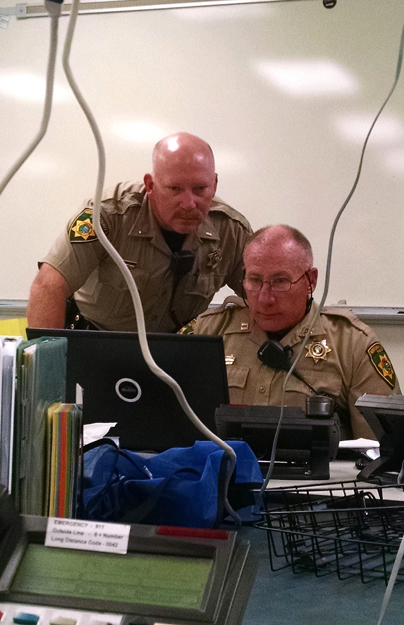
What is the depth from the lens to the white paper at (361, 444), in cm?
160.6
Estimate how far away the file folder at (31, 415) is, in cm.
76.4
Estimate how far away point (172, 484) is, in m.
0.958
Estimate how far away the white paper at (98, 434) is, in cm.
125.3
